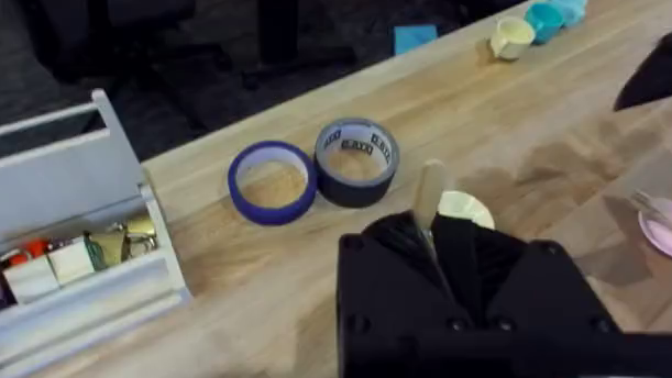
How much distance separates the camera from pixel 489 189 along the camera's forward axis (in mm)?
488

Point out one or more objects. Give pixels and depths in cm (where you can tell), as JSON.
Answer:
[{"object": "spoon", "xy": [429, 191]}, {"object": "parts bin", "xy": [72, 233], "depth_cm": 37.5}]

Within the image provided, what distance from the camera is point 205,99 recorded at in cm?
163.7

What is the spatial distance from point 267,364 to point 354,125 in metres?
0.265

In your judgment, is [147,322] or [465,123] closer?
[147,322]

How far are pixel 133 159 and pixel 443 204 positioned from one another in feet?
1.068

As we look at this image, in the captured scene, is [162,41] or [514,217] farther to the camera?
[162,41]

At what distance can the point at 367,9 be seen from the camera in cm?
202.3

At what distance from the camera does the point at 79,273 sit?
0.335 metres

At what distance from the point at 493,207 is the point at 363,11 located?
5.850 ft

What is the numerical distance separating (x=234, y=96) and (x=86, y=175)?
1393mm

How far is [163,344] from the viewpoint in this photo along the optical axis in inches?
14.18

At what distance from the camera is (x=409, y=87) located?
0.561 metres

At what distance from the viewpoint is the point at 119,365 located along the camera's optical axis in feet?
1.140

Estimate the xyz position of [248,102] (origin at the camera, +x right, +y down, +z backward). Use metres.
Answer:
(-0.365, -0.357, -1.658)

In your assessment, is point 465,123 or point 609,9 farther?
point 609,9

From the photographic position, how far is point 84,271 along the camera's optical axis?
0.336 meters

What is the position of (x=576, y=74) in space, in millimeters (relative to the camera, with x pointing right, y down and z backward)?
(366, -175, -616)
